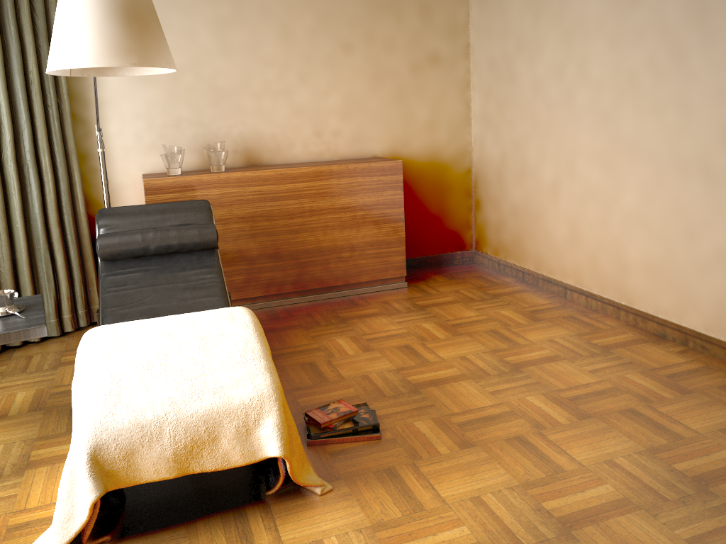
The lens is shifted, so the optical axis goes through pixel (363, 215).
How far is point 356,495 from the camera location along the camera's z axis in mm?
2024

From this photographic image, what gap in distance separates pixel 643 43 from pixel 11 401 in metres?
3.50

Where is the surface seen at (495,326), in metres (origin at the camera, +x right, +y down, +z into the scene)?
(0.75, 0.62, 3.54)

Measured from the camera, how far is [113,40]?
211 cm

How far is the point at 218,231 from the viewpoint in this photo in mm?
3904

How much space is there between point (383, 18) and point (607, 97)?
1785 mm

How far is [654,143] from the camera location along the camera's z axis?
3194 mm

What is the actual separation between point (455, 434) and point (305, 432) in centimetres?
58

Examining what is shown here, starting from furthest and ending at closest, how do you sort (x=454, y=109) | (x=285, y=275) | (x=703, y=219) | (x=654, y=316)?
(x=454, y=109) > (x=285, y=275) > (x=654, y=316) > (x=703, y=219)

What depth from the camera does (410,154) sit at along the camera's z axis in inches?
187

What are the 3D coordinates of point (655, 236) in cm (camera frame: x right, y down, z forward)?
(152, 11, 324)

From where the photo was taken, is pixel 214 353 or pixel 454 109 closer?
pixel 214 353

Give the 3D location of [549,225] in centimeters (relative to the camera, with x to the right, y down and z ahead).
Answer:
(122, 6, 408)

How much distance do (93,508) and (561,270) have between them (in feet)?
10.1

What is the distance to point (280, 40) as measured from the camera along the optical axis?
4309 mm

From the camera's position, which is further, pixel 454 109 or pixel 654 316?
pixel 454 109

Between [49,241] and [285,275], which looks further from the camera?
[285,275]

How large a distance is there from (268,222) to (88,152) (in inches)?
48.5

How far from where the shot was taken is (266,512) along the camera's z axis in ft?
6.42

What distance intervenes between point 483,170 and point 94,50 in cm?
327

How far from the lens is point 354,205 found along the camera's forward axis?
4183mm

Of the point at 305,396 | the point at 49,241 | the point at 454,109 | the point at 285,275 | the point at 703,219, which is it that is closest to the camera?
the point at 305,396

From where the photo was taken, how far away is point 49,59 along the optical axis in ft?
7.11
